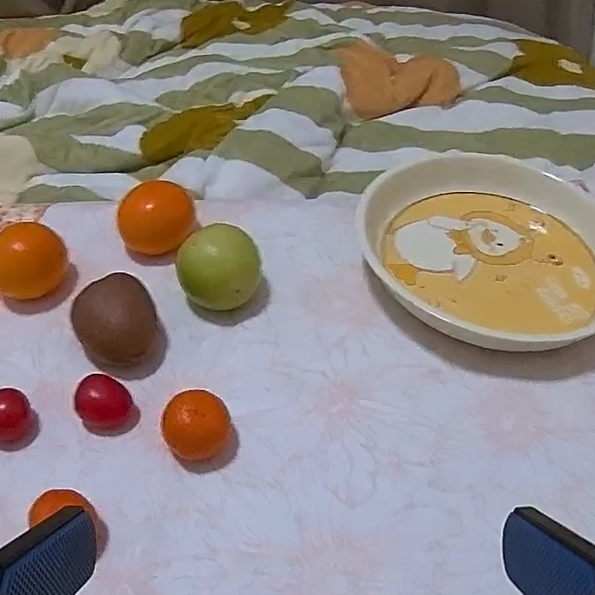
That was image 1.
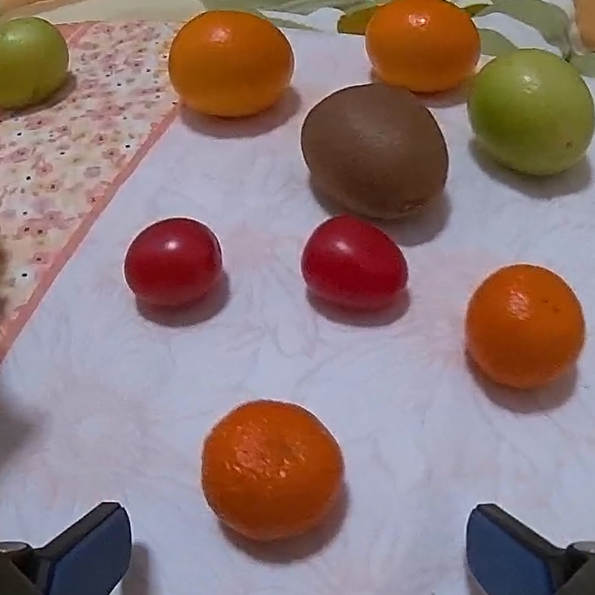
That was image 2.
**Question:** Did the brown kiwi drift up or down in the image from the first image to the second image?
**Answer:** up

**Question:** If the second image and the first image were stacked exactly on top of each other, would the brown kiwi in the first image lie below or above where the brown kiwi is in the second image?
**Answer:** below

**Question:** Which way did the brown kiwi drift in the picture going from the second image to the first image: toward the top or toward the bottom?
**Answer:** toward the bottom

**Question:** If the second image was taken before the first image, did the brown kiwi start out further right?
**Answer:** yes

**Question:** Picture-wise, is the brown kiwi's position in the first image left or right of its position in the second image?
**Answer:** left

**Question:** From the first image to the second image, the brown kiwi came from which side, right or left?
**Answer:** left

